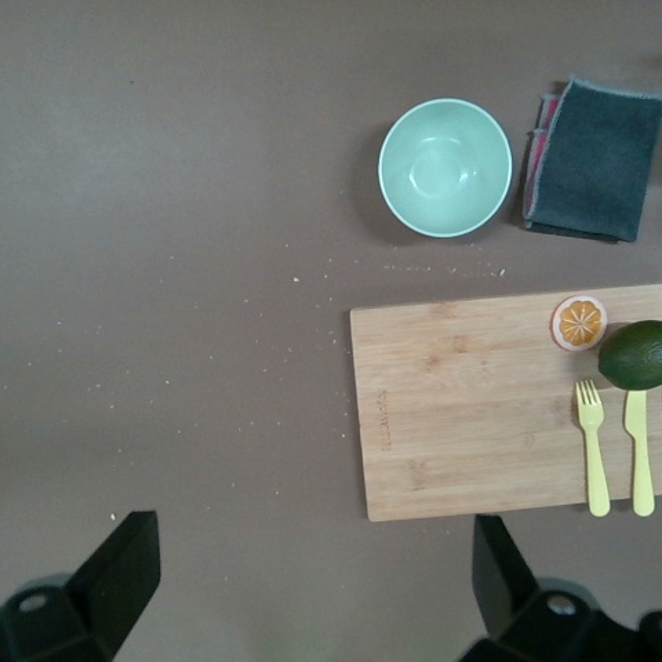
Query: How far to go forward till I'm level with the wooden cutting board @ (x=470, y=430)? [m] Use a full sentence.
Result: The fingertips would draw level with the wooden cutting board @ (x=470, y=430) after a forward move of 0.396 m.
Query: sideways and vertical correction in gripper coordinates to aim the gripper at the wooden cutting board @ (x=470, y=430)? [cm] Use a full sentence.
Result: To line the gripper up with the wooden cutting board @ (x=470, y=430) in its own frame, it should move 13.7 cm to the right and 9.1 cm down.
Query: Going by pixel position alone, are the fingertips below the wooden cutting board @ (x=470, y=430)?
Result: Yes.
